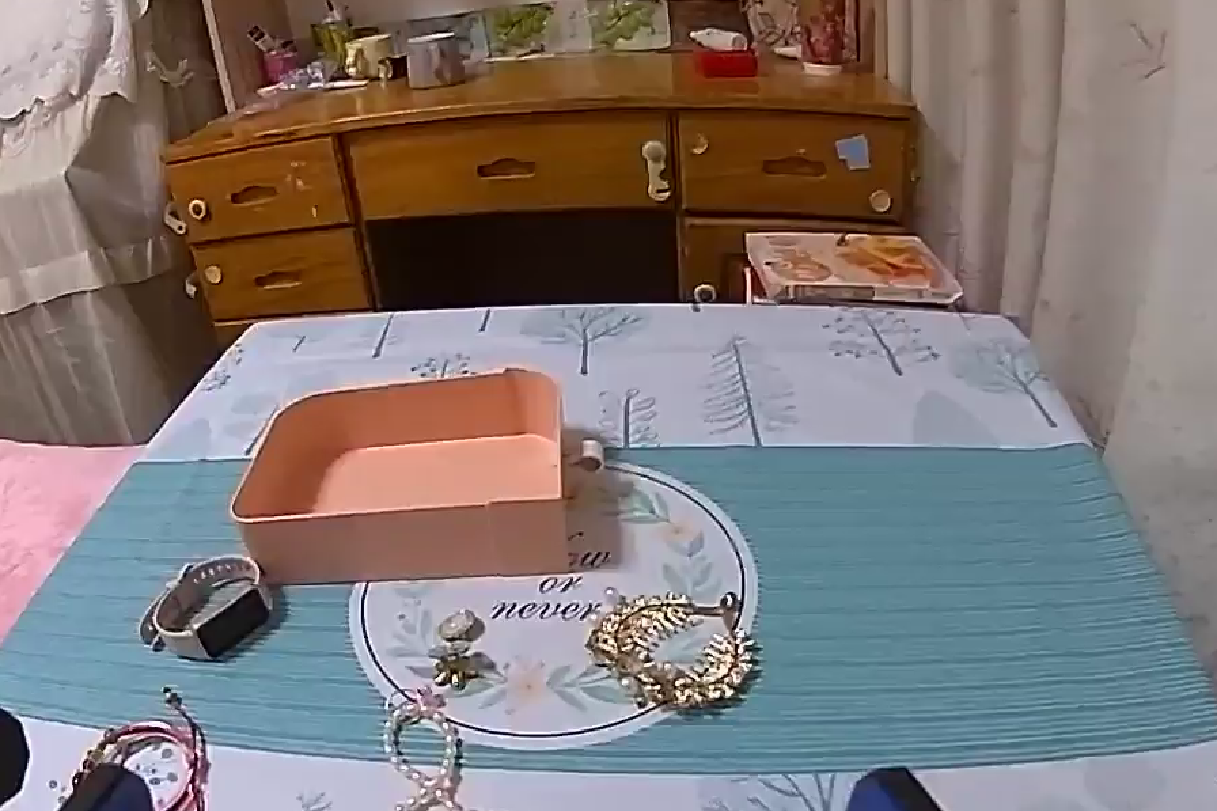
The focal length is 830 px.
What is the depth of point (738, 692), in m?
0.349
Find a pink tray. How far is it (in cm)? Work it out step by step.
Position in the image: (402, 481)
Edge pixels: (241, 482), (561, 470)
Apparent span = √((561 - 241)² + (482 - 470)²) = 320 px
Actual span ≈ 18.6 cm
Distance from the camera = focal length × actual span / apparent span = 830 × 18.6 / 320 = 48.2 cm
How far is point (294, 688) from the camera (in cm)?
38.6
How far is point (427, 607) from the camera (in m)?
0.418
